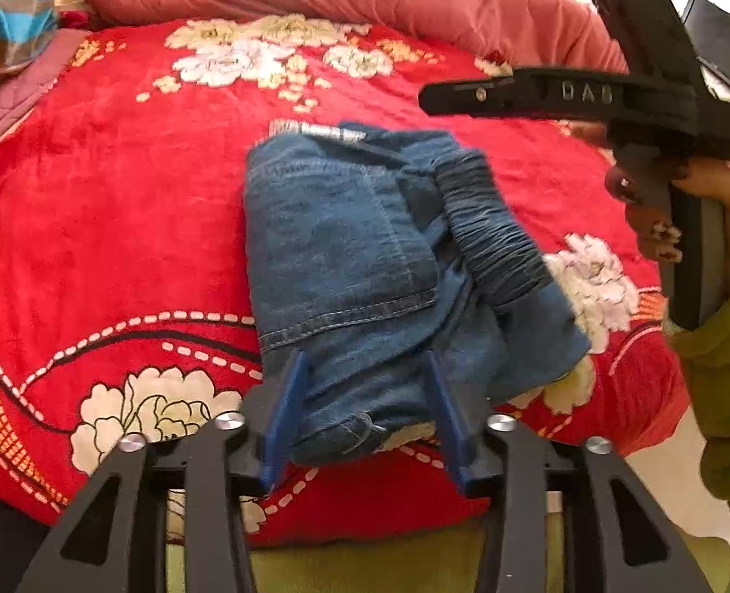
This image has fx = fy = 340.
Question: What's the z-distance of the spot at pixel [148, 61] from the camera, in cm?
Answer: The camera is 30.4 cm from the spot at pixel [148, 61].

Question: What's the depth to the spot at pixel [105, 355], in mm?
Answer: About 128 mm.

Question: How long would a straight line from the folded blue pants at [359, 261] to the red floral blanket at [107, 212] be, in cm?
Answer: About 17.9 cm.

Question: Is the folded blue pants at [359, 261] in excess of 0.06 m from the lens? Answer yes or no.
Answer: Yes.

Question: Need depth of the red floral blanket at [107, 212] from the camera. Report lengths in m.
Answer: I'd estimate 0.174 m.

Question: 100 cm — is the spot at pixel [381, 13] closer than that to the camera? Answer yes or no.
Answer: Yes.

